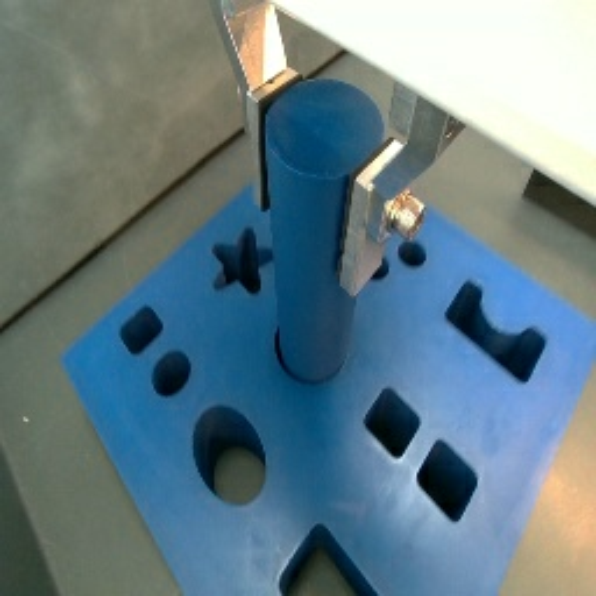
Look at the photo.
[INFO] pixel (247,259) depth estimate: 27.7 centimeters
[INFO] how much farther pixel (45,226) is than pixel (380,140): 18.0 centimeters
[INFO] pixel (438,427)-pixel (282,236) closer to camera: Pixel (282,236)
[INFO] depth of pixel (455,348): 21.0 centimeters
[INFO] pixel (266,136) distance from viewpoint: 12.5 centimeters
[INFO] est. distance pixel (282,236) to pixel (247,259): 14.0 centimeters
